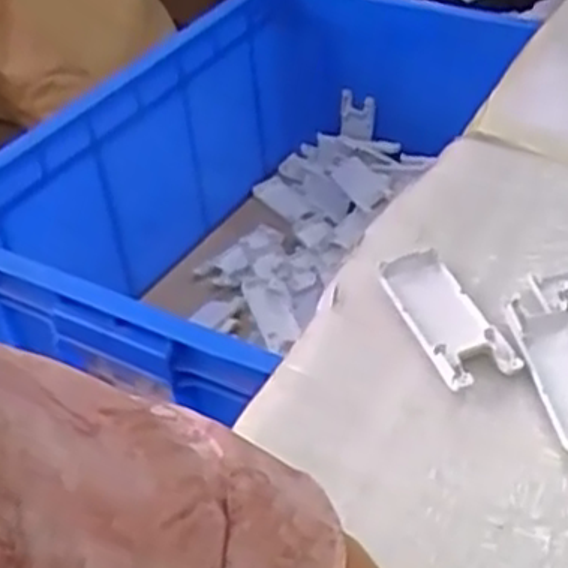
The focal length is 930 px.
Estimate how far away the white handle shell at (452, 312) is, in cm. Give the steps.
Edges: (418, 252), (507, 374)
Real span ~ 8.4 cm
Span in the image = sqrt((507 - 418)**2 + (374 - 252)**2) = 151 px
Distance = focal length * real span / span in the image = 930 * 8.4 / 151 = 51.7 cm
